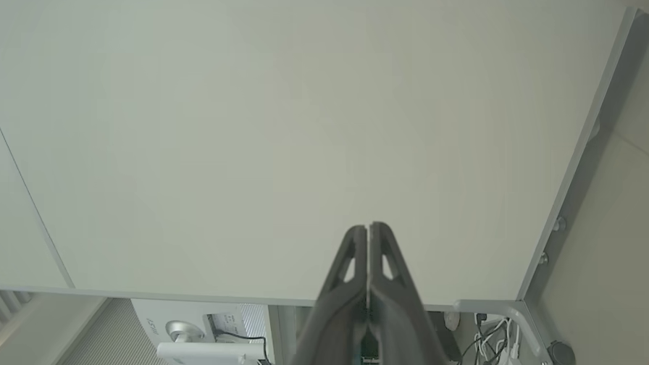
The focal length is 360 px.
Give the depth of the spot at 322,108 relative to the camera.
Options: 453 millimetres | 696 millimetres | 1069 millimetres
696 millimetres

The spot at 482,150 is how far from the camera?
Options: 69 millimetres | 702 millimetres | 149 millimetres | 324 millimetres
702 millimetres

How far away from the viewer does the spot at 201,184 sit?
Options: 1221 millimetres | 792 millimetres | 2909 millimetres | 1885 millimetres
792 millimetres

At what distance from the camera does the spot at 95,77 appear?
Options: 697 millimetres | 1142 millimetres
697 millimetres

